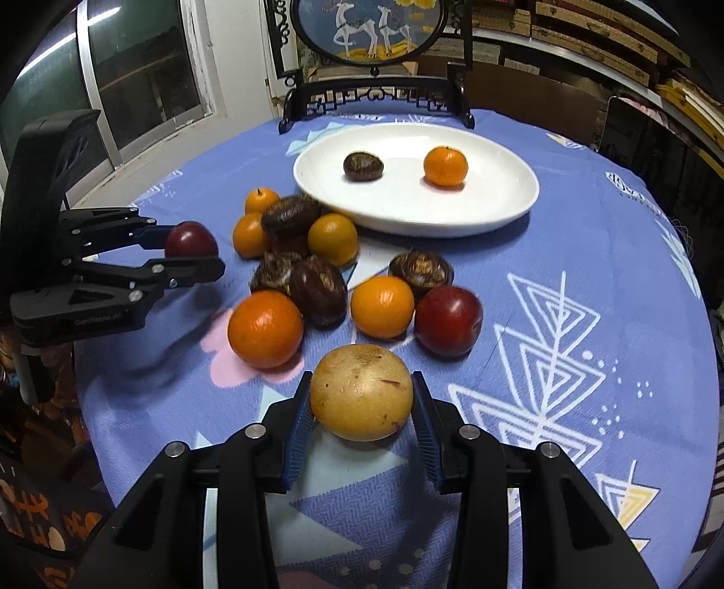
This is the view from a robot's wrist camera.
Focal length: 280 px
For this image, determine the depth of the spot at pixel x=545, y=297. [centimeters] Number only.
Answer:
18
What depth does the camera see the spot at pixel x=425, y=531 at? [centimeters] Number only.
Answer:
10
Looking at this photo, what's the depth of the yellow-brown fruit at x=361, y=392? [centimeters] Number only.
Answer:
10
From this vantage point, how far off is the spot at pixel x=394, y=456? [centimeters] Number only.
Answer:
12
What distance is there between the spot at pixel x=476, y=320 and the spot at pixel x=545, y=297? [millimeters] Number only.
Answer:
88
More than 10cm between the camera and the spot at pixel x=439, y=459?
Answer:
No
